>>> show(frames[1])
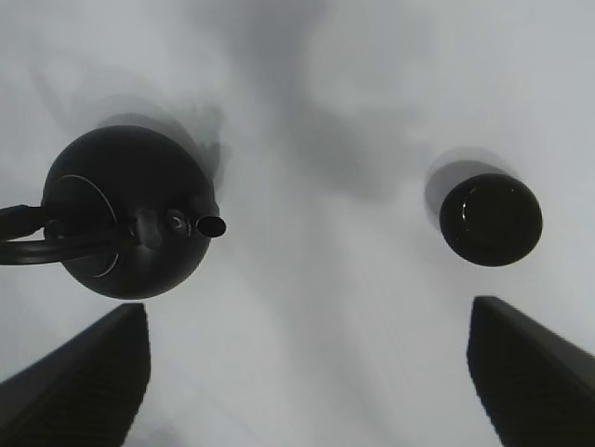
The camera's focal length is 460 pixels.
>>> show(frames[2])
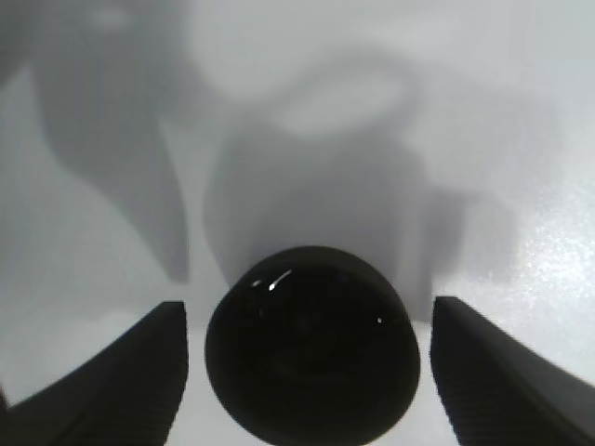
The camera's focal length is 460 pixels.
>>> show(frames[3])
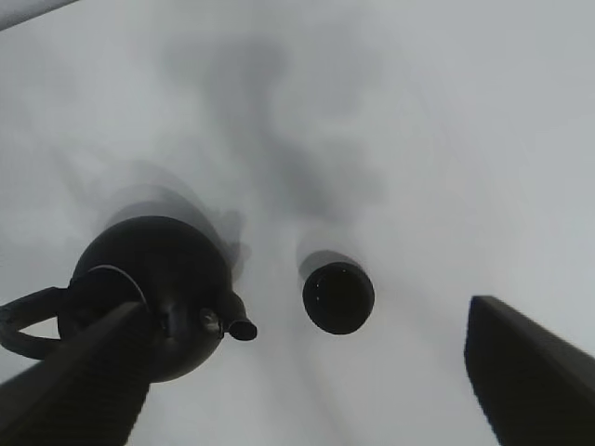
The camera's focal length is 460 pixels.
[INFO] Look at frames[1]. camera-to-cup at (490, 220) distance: 0.254 m
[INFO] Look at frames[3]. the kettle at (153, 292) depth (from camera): 0.281 m
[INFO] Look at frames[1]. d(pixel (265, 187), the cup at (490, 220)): 0.141 m
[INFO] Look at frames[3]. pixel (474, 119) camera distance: 0.304 m
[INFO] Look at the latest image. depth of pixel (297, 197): 0.336 m
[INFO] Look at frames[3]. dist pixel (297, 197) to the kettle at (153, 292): 0.117 m
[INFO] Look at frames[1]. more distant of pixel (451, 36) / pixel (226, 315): Pixel (226, 315)
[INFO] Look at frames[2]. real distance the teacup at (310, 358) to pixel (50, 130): 0.094 m
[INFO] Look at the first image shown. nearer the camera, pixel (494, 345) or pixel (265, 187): Pixel (494, 345)
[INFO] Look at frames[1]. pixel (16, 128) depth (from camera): 0.371 m
